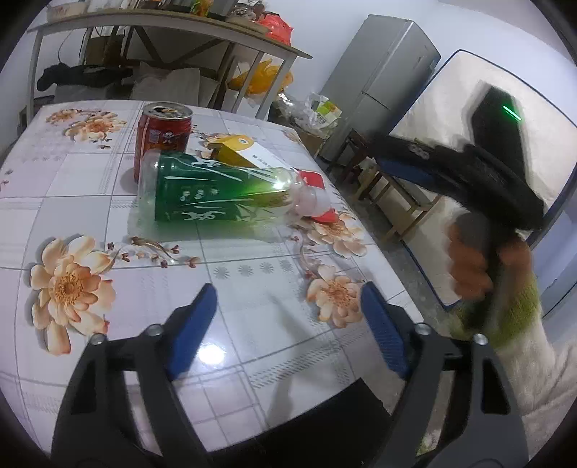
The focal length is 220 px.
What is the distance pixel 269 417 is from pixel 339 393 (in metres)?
0.07

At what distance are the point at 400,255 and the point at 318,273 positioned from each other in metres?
1.40

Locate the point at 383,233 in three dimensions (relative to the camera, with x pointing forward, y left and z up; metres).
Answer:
(1.528, -0.685, -0.034)

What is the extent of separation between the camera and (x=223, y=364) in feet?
0.45

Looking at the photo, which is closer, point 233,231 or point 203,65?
point 233,231

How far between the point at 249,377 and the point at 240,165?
25.7 cm

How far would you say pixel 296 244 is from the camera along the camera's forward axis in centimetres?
27.5

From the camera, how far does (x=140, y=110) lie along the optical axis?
0.34m

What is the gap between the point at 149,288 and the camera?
5.95 inches

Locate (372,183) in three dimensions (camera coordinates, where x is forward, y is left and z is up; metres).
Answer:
(1.649, -0.654, 0.367)

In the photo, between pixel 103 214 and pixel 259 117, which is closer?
pixel 103 214

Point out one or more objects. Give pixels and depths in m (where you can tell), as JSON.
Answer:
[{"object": "flat red packet", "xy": [317, 180], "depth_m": 0.411}, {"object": "opened red can", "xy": [164, 136], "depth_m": 0.183}, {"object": "green label", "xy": [216, 190], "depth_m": 0.192}, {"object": "fridge", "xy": [382, 79], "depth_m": 1.411}, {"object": "flowered table", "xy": [90, 194]}]

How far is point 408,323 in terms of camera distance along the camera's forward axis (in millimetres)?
81

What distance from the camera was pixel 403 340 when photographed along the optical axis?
2.83 inches

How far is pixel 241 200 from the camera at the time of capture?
20.9 cm

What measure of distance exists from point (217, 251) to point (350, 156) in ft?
5.62

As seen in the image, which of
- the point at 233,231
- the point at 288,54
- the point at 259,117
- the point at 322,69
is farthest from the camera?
the point at 322,69

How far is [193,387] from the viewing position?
4.54 inches
